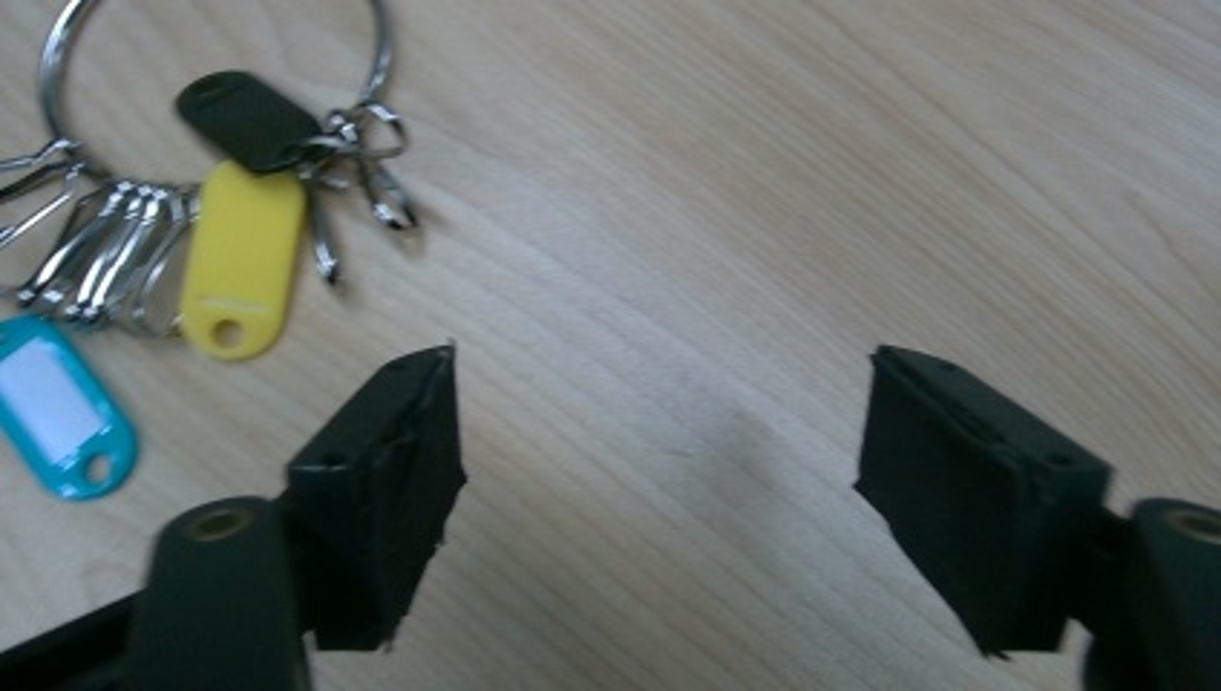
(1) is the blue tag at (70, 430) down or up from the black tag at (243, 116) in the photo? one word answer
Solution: down
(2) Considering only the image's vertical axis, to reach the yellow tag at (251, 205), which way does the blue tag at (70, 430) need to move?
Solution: up
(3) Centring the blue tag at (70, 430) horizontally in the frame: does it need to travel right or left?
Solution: right
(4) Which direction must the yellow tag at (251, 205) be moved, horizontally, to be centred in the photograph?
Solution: right
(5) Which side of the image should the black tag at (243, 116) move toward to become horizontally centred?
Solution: right
